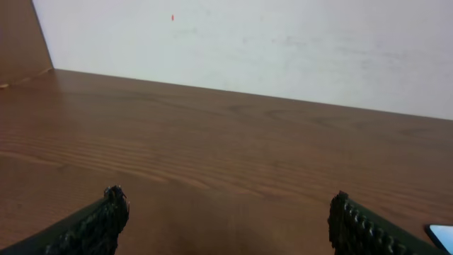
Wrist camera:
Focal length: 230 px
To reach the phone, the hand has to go right.
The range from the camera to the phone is 29.0 centimetres.
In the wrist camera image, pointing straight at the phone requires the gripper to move down.
